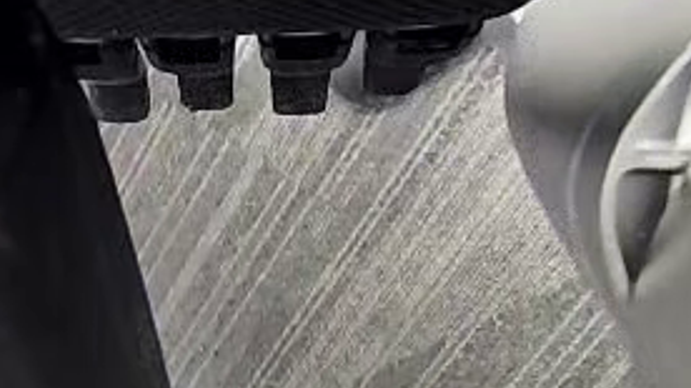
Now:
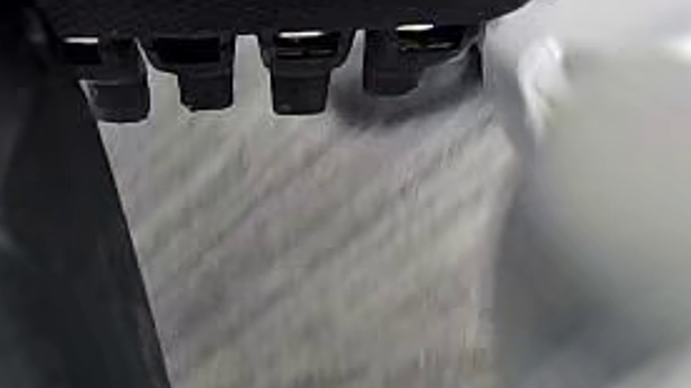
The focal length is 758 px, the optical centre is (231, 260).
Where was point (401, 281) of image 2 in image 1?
[455, 249]
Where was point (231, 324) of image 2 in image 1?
[302, 333]
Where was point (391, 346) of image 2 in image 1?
[463, 315]
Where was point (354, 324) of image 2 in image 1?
[420, 303]
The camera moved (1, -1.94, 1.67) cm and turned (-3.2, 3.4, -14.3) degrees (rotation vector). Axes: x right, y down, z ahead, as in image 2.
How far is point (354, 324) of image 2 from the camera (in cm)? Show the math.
Same point in image 1: (420, 303)
Lens distortion: small
Without the rotation = (420, 303) rotated by (3.2, -3.4, 14.3) degrees = (362, 300)
Shift in y = 300 − 324 = -24 px
Pixels from centre = 300 − 260 = 40 px
Depth = (focal length × move down − pixels from centre × move ahead) ÷ shift = (758 × (-1.94) − 40 × 1.67) ÷ (-24) = (-1470.52 − 66.8) ÷ (-24) = -1537.32 ÷ (-24) = 64.1 cm
